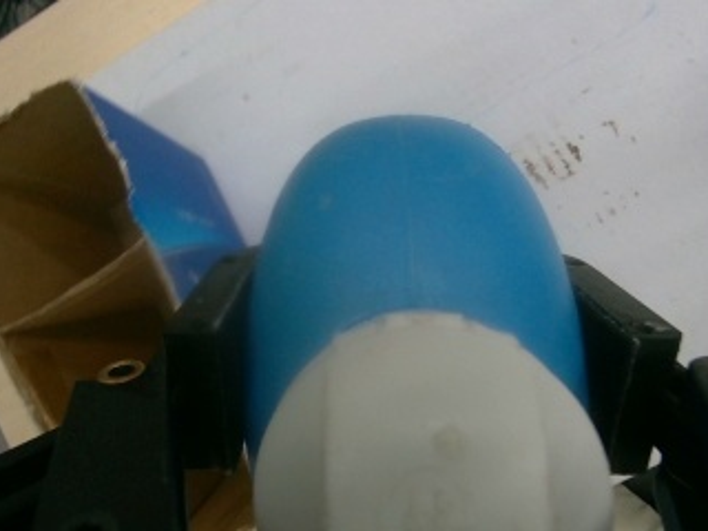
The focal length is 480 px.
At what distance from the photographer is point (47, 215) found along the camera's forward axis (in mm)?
326

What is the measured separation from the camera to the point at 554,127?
0.37 meters

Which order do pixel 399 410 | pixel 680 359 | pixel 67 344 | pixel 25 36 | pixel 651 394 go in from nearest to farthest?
pixel 399 410 → pixel 651 394 → pixel 67 344 → pixel 680 359 → pixel 25 36

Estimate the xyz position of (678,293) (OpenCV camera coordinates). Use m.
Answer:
(0.243, 0.021, 0.359)

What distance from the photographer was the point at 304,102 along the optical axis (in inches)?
15.46

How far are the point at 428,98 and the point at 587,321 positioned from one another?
1.086 ft

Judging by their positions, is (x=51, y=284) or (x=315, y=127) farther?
(x=315, y=127)

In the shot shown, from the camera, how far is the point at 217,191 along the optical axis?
39.3 centimetres

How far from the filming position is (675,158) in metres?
0.36

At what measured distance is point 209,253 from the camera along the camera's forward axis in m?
0.30

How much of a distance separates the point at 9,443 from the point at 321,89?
434mm

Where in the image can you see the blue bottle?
(412, 266)

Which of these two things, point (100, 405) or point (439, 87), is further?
point (439, 87)

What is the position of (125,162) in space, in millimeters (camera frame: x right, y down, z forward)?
(-120, -54, 248)

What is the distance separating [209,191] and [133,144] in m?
0.10

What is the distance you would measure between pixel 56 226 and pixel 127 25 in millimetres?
215

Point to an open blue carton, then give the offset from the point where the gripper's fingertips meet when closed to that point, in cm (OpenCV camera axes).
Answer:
[47, 275], offset (-20.4, 0.0, 18.7)

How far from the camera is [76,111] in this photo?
0.27 metres

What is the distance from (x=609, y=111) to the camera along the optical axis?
367 millimetres
